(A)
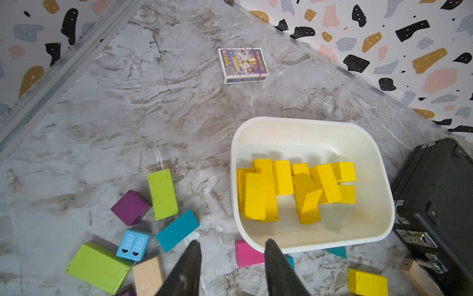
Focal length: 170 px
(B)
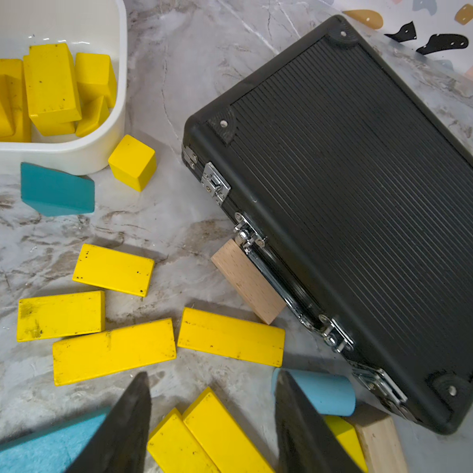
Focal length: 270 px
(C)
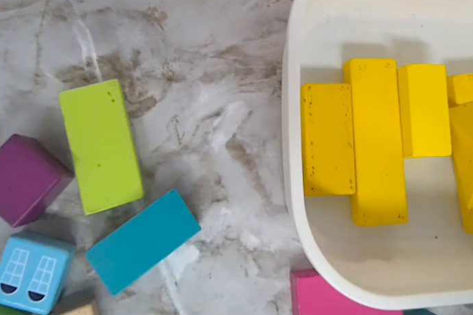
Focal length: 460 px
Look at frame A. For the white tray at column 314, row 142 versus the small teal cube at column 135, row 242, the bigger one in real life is the white tray.
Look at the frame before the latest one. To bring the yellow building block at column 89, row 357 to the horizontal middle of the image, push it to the right.
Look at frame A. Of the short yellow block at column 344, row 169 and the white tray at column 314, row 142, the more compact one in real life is the short yellow block.
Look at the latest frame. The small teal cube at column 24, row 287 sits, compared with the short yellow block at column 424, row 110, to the left in the photo.
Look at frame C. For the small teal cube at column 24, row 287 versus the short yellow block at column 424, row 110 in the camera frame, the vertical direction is down.
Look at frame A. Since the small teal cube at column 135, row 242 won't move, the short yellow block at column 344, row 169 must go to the left in the image to meet it.
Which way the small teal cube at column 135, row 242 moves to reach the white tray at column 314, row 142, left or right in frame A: right.
